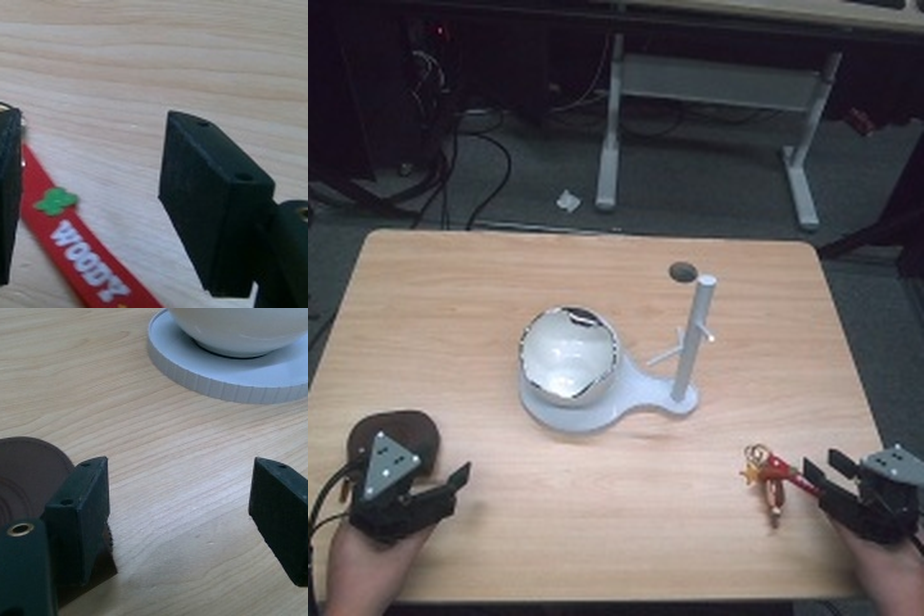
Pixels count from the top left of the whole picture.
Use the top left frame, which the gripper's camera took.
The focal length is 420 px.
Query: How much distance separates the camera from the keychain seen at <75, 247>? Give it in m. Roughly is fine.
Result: Around 0.14 m.
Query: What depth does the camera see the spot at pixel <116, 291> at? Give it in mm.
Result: Around 126 mm.
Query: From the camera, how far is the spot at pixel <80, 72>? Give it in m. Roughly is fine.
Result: Around 0.19 m.
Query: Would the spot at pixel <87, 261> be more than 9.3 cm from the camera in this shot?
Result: Yes.
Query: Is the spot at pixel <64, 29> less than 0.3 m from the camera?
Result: Yes.
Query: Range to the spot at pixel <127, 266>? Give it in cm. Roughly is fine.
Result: Around 14 cm.
